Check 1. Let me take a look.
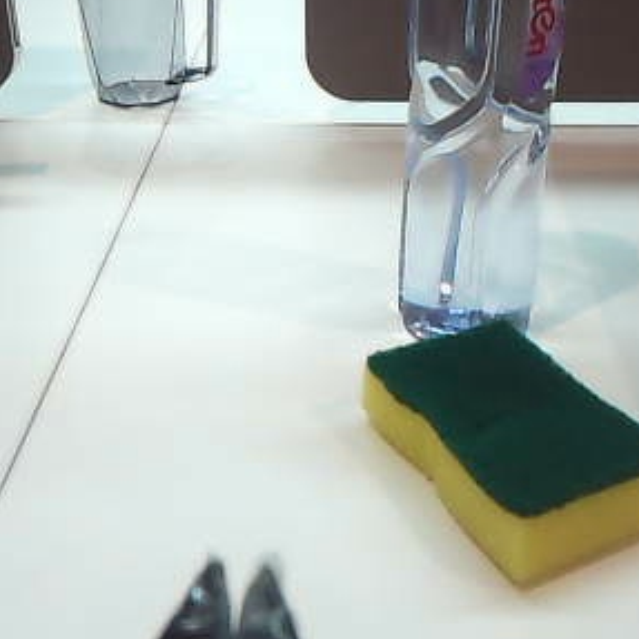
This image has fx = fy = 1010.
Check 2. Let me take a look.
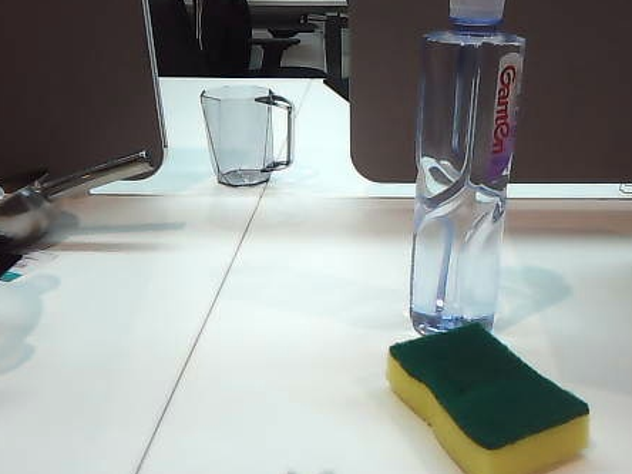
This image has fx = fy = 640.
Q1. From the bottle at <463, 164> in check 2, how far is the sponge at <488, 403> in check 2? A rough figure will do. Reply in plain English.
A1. distance from the bottle at <463, 164> in check 2 to the sponge at <488, 403> in check 2 is roughly 0.15 m

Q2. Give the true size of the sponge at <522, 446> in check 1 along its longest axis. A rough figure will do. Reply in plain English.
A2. The actual length of the sponge at <522, 446> in check 1 is close to 0.10 m.

